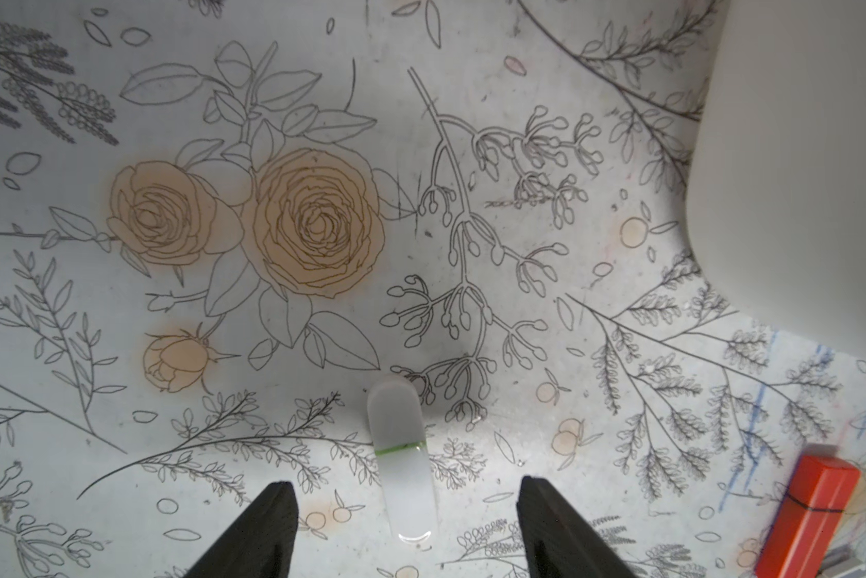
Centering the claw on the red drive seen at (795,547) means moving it 15.3 cm right and 5.4 cm down.
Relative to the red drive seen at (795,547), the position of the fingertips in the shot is higher.
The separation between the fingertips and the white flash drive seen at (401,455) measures 1.6 cm.
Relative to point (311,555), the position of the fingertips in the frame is higher.
